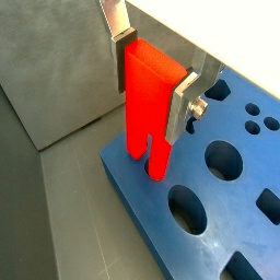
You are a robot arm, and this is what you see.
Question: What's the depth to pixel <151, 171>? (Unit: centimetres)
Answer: 18.7 centimetres.

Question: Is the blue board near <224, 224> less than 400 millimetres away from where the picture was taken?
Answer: Yes.

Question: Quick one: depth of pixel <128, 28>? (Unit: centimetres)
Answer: 13.9 centimetres.

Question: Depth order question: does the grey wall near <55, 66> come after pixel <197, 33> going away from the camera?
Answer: Yes.

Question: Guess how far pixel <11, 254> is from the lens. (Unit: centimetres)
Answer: 16.2 centimetres.

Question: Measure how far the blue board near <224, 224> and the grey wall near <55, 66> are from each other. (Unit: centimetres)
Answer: 29.5 centimetres.

